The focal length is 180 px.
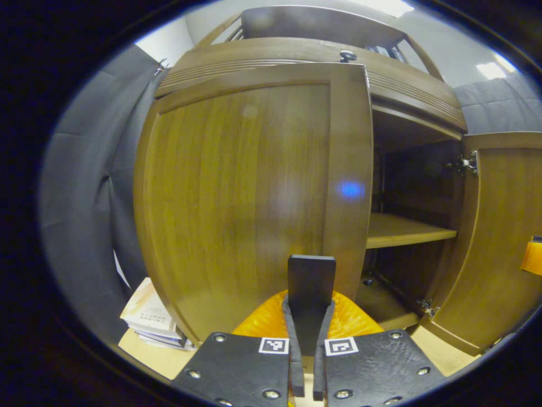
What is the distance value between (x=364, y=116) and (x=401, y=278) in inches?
20.27

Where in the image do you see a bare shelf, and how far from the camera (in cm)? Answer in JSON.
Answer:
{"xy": [405, 231], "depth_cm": 26.4}

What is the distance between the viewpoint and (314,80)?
125 millimetres

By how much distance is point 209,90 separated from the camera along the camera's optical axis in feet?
0.482

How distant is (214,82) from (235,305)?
271mm

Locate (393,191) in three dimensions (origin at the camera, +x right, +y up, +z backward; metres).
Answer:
(0.379, 0.044, -0.471)

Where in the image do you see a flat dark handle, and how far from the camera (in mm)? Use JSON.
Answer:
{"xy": [312, 282], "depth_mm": 107}

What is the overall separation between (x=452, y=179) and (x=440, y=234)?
136mm

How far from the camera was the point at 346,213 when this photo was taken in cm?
13.1

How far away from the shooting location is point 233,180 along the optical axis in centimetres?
15.0

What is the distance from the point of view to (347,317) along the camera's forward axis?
8.3cm

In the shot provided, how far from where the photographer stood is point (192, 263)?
0.554 feet

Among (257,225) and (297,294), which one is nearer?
(297,294)

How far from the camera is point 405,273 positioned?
14.42 inches

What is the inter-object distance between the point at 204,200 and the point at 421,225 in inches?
16.71

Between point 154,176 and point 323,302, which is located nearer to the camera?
point 323,302

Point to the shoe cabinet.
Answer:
(312, 53)

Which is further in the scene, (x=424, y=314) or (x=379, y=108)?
(x=424, y=314)

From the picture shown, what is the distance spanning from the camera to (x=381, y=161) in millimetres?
525

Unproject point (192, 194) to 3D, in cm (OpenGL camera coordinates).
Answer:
(-7.4, 1.0, -15.9)
